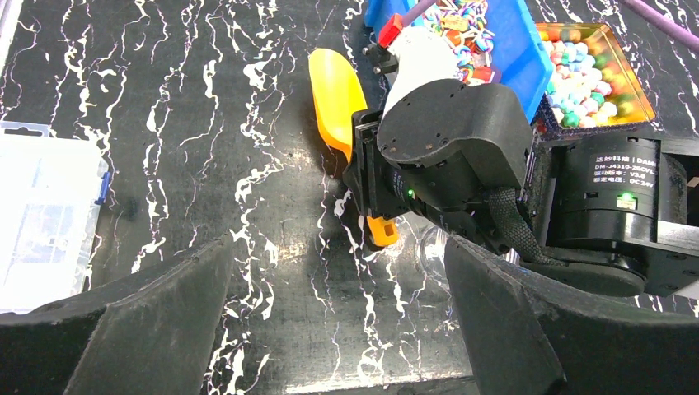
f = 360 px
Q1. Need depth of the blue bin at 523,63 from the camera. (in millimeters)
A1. 409 mm or so.

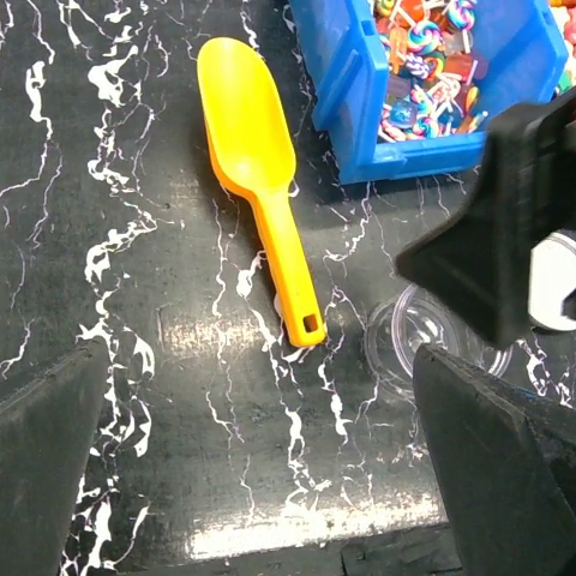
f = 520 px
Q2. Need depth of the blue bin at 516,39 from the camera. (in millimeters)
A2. 384 mm or so.

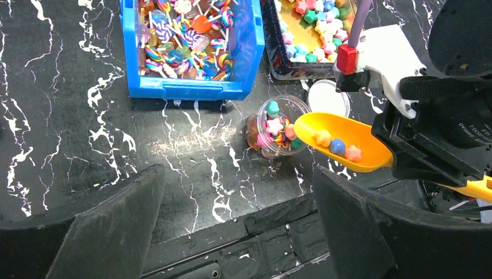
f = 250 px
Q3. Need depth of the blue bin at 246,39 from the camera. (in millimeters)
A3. 314 mm or so.

